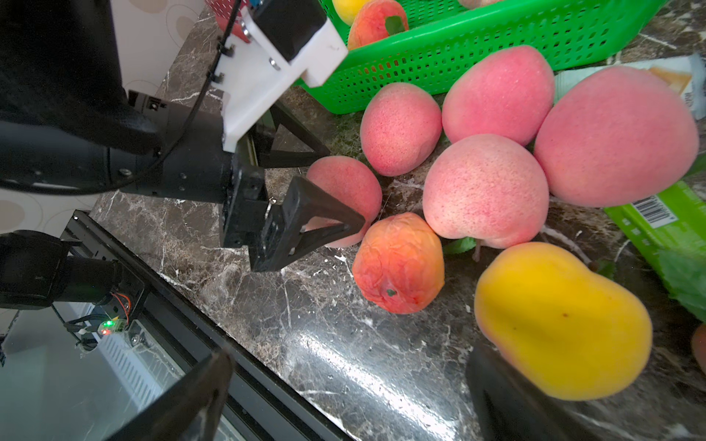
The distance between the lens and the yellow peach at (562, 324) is 125mm.
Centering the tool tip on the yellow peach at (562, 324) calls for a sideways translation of 105mm to the right.
